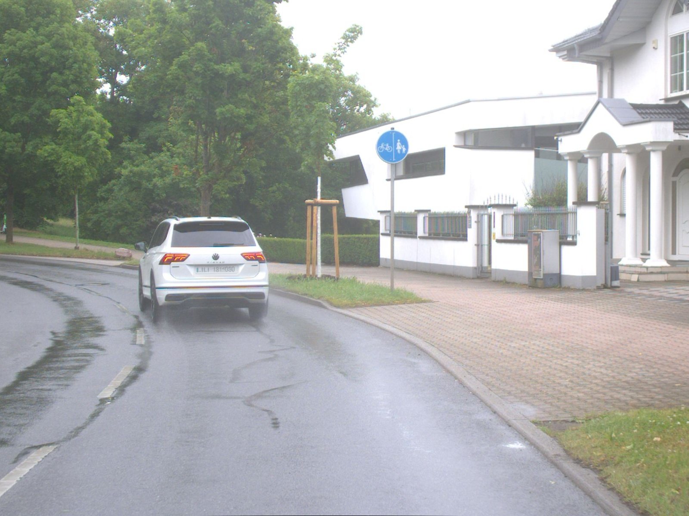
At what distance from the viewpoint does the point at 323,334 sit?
19372mm

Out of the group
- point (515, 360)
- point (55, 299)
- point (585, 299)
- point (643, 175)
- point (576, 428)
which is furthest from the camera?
point (643, 175)

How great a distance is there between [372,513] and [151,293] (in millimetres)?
14421

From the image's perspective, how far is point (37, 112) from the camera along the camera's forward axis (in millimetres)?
58973

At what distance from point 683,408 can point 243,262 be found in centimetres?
1164

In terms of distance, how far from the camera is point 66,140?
2219 inches

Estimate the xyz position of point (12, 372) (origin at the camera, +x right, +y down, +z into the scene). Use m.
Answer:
(-3.50, 1.20, 15.50)

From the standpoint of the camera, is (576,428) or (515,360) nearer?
(576,428)

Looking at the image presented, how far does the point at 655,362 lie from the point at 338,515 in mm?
7535

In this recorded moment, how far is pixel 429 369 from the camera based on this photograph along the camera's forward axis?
15.0 metres

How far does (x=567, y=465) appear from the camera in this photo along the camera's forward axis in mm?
9347

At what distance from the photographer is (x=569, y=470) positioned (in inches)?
354

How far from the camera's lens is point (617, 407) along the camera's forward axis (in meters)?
11.6

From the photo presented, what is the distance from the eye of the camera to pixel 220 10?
130 ft

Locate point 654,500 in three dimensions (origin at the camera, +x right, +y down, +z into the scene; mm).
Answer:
(1635, 1274, 7809)

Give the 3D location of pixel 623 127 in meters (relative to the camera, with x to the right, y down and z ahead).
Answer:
(6.56, -3.06, 34.83)

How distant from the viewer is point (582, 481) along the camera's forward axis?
8.75 metres

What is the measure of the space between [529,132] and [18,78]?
67.6 ft

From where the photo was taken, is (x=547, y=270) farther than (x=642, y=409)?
Yes

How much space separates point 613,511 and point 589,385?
5.21m

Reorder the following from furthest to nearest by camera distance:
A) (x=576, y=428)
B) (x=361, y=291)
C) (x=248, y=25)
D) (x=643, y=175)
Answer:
(x=248, y=25)
(x=643, y=175)
(x=361, y=291)
(x=576, y=428)

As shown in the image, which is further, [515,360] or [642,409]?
[515,360]

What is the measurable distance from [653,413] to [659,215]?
27941mm
